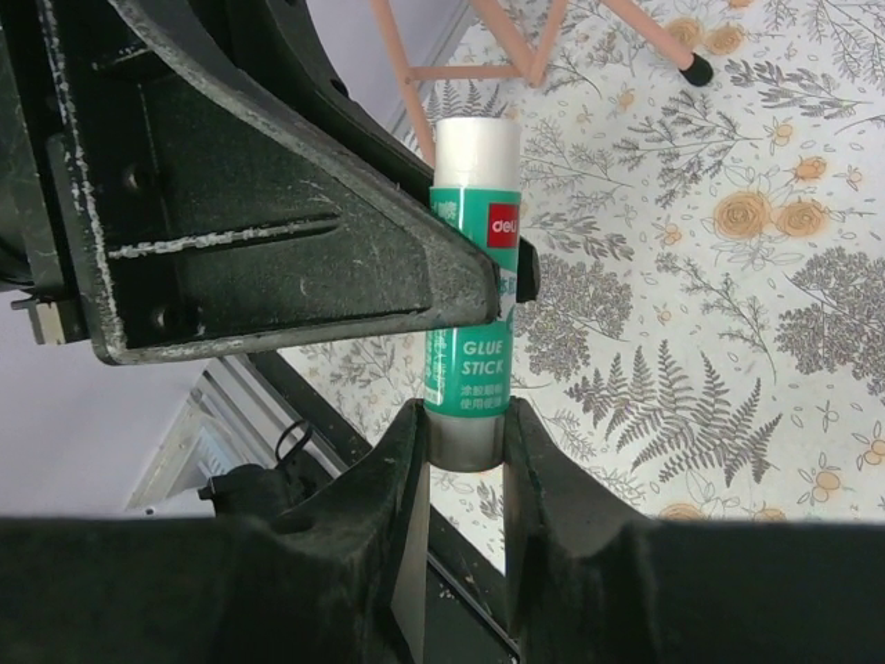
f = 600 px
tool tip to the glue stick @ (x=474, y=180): 5.9 centimeters
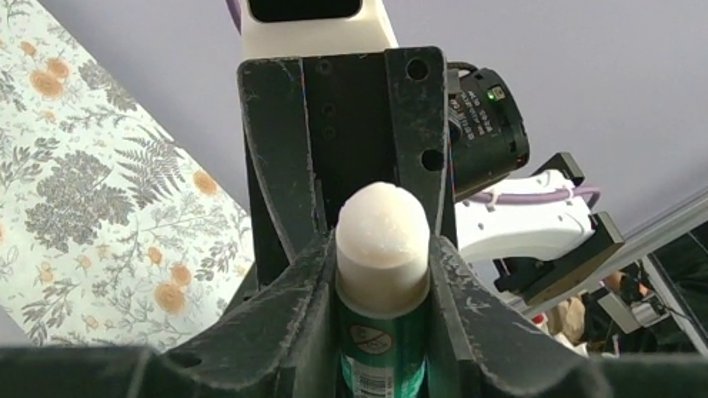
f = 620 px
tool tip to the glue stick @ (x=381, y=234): 4.2 centimeters
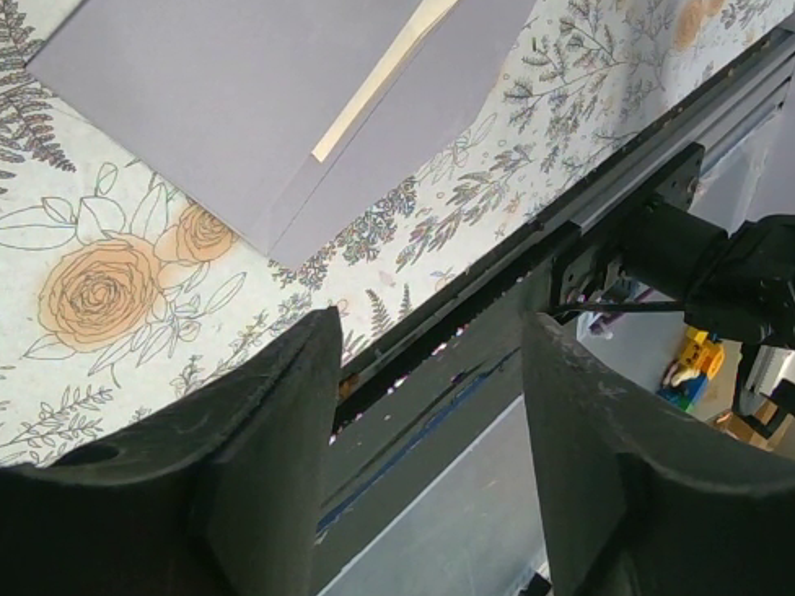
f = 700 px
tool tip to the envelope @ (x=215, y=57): 12.2 centimeters
